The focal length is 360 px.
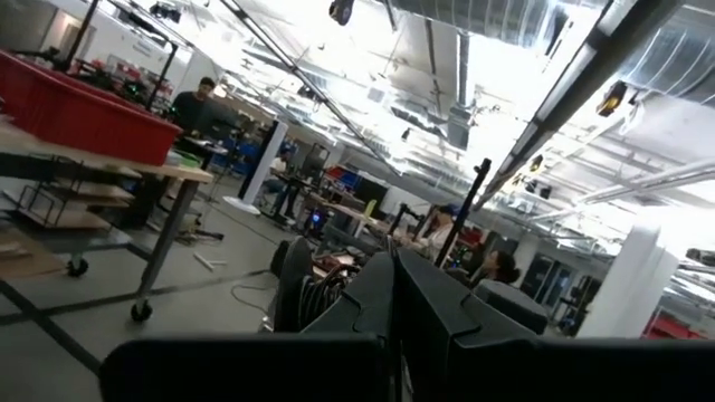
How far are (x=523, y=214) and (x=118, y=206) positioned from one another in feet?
17.201

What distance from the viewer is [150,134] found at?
1.539 m

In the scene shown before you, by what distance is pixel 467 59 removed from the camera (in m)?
3.474

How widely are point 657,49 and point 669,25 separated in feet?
0.413

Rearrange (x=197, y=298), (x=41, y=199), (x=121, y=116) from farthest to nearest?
(x=197, y=298), (x=41, y=199), (x=121, y=116)

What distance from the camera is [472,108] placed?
4519 millimetres

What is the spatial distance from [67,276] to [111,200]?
0.620m

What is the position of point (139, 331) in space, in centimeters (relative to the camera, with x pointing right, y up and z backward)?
(-127.8, -73.7, -207.6)

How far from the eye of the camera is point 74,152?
1.289 meters

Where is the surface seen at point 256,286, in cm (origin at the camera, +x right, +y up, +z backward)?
(-100.0, -79.8, -349.6)

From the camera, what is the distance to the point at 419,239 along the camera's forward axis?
11.972 ft

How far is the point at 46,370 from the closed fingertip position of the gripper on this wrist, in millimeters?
2103

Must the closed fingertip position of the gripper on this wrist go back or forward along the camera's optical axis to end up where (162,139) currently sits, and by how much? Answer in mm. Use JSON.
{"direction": "forward", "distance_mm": 1497}

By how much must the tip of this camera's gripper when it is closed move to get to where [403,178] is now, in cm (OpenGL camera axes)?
(70.0, 43.6, -573.5)

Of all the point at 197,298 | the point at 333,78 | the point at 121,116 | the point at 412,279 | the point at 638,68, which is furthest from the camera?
the point at 333,78

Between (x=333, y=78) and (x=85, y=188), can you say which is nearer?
(x=85, y=188)

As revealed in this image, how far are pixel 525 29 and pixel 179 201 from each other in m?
2.424

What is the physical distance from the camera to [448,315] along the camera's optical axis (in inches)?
2.57

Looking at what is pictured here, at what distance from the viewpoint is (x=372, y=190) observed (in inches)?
227.45

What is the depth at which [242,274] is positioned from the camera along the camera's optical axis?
3611 mm

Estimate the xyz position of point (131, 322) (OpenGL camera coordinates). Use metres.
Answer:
(-1.351, -0.699, -2.119)

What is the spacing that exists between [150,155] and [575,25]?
2448 millimetres

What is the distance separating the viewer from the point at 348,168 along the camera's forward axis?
5879mm

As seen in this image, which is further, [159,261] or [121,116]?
[159,261]

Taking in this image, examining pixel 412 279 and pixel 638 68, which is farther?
pixel 638 68

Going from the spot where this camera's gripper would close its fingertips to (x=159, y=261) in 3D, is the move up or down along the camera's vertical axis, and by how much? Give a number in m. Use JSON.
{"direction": "down", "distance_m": 0.330}

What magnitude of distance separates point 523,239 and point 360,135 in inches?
119.75
